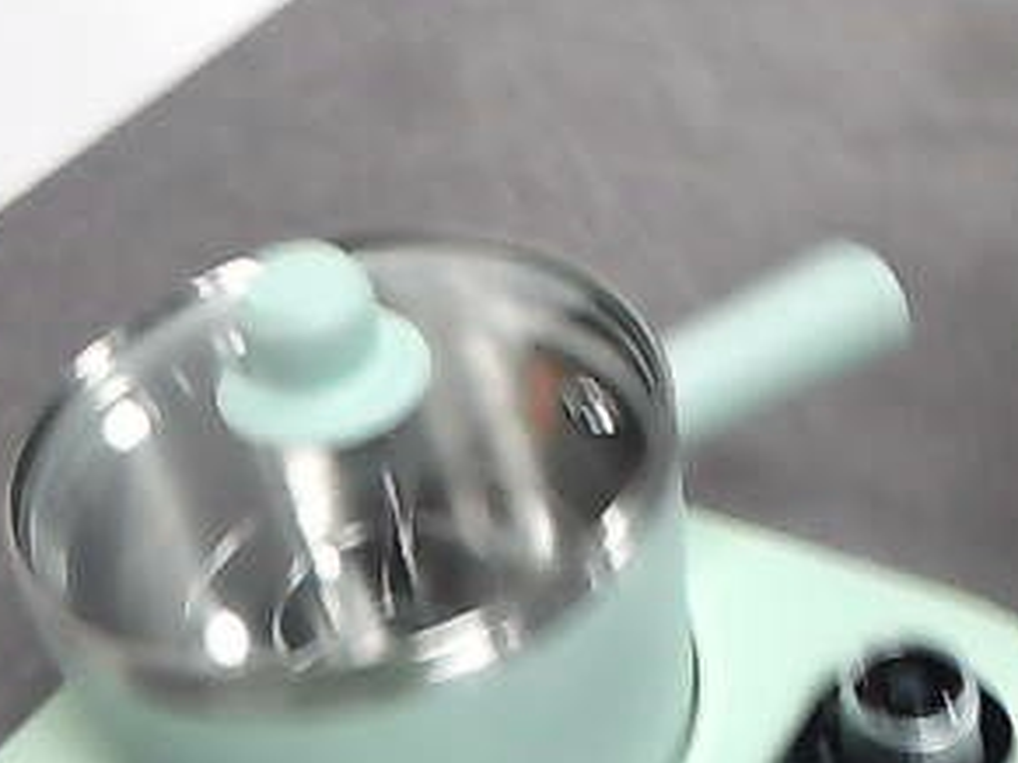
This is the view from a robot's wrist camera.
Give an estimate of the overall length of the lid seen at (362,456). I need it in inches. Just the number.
6.1

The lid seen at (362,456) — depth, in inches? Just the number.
14.5

